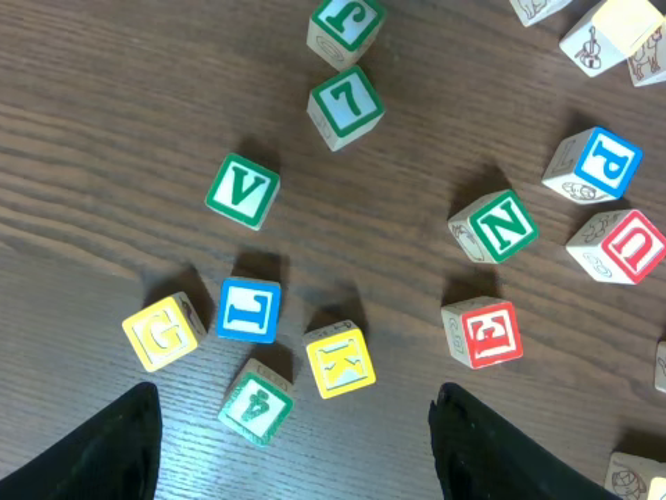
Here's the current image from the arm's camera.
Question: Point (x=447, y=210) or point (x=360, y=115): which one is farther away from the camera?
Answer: The more distant is point (x=447, y=210).

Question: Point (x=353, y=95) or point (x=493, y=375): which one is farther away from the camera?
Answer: The more distant is point (x=493, y=375).

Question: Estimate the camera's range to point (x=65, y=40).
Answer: Point (x=65, y=40) sits about 24.8cm away.

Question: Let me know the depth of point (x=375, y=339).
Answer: Point (x=375, y=339) sits about 26.8cm away.

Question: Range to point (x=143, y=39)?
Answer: I'd say 25.4cm.

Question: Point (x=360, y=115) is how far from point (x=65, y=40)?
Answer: My estimate is 17.7cm.

